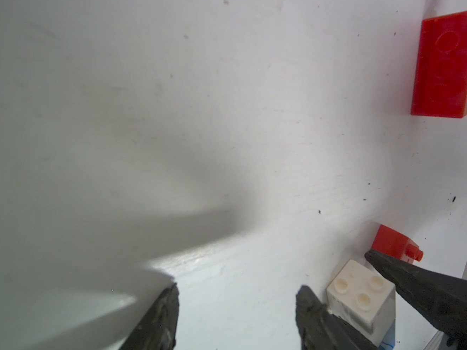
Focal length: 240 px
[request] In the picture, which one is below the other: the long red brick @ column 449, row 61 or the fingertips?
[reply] In the picture, the fingertips are below the long red brick @ column 449, row 61.
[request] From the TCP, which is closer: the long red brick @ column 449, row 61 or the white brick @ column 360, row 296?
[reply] The nearer one: the white brick.
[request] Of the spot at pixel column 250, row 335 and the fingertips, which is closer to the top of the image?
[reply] The fingertips are closer to the top edge than the spot at pixel column 250, row 335.
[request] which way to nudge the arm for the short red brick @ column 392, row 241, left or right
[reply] Right for the short red brick @ column 392, row 241.
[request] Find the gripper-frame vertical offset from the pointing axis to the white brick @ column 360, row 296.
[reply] You'd move 5.8 cm down.
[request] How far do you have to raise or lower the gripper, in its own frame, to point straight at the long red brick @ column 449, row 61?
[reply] It's 7.3 cm up in the gripper's frame.
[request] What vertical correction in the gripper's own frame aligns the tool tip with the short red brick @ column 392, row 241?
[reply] Go 5.4 cm down.
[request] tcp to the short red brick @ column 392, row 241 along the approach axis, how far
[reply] That'd be 8.6 cm.
